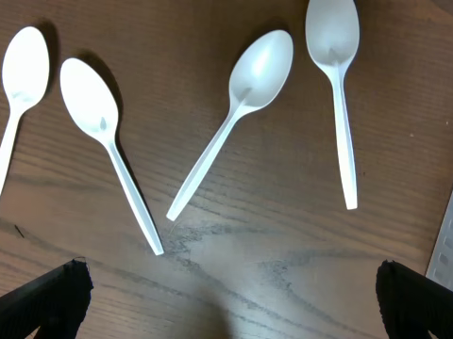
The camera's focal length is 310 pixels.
Operator: Give me the fingertip distance to the white plastic spoon at (261, 69). Give it in cm.
Robot: Approx. 16.6 centimeters.
